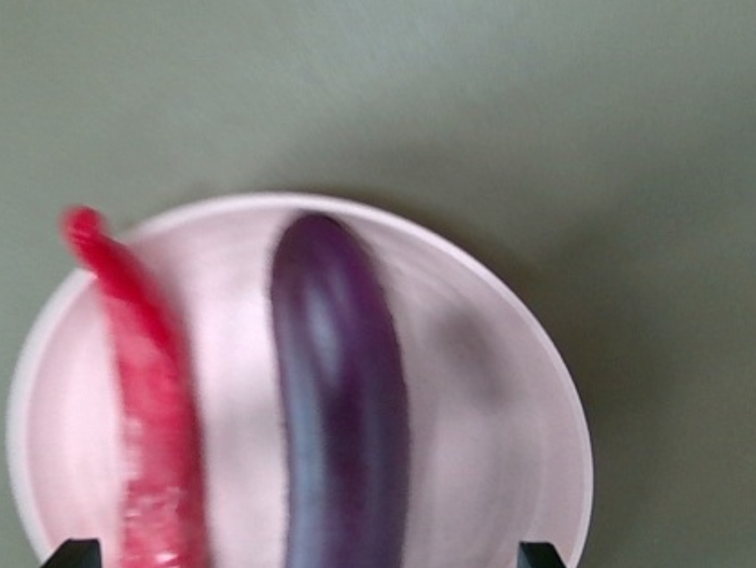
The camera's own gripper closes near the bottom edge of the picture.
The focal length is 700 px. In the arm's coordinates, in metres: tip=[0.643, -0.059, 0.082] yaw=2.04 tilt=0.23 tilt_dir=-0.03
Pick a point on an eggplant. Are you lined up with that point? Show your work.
Eggplant: pixel (337, 467)
Where the gripper would land: (338, 460)
Gap right in the image ≈ 0.000 m
Gap up in the image ≈ -0.002 m
Image right, in the arm's axes = (cos(yaw), sin(yaw)) = (cos(2.04), sin(2.04)) = (-0.452, 0.892)
Image up, in the arm's axes = (-sin(yaw), cos(yaw)) = (-0.892, -0.452)
Move = gap right * image right + gap up * image up = 0.000 * (-0.452, 0.892) + (-0.002) * (-0.892, -0.452) = (0.002, 0.001) m
Target = tip + move = (0.643, -0.059) + (0.002, 0.001) = (0.645, -0.058) m
Distance to move = sqrt(0.002^2 + 0.001^2) = 0.002 m
Lined up (within 0.02 m)? 0.002 < 0.02, so yes
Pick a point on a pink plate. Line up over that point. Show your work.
Pink plate: pixel (496, 393)
Where the gripper would land: (338, 460)
Gap right in the image ≈ 0.049 m
Gap up in the image ≈ 0.006 m
Image right, in the arm's axes = (cos(yaw), sin(yaw)) = (cos(2.04), sin(2.04)) = (-0.452, 0.892)
Image up, in the arm's axes = (-sin(yaw), cos(yaw)) = (-0.892, -0.452)
Move = gap right * image right + gap up * image up = 0.049 * (-0.452, 0.892) + 0.006 * (-0.892, -0.452) = (-0.028, 0.041) m
Target = tip + move = (0.643, -0.059) + (-0.028, 0.041) = (0.615, -0.018) m
Distance to move = sqrt((-0.028)^2 + 0.041^2) = 0.050 m
Lined up to begin with (within 0.02 m)? 0.050 >= 0.02, so no
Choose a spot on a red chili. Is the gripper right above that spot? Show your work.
Red chili: pixel (147, 449)
Where the gripper would land: (338, 460)
Gap right in the image ≈ -0.067 m
Gap up in the image ≈ -0.011 m
Image right, in the arm's axes = (cos(yaw), sin(yaw)) = (cos(2.04), sin(2.04)) = (-0.452, 0.892)
Image up, in the arm's axes = (-sin(yaw), cos(yaw)) = (-0.892, -0.452)
Move = gap right * image right + gap up * image up = -0.067 * (-0.452, 0.892) + (-0.011) * (-0.892, -0.452) = (0.040, -0.055) m
Target = tip + move = (0.643, -0.059) + (0.040, -0.055) = (0.683, -0.114) m
Distance to move = sqrt(0.040^2 + (-0.055)^2) = 0.068 m
Lined up (within 0.02 m)? 0.068 >= 0.02, so no
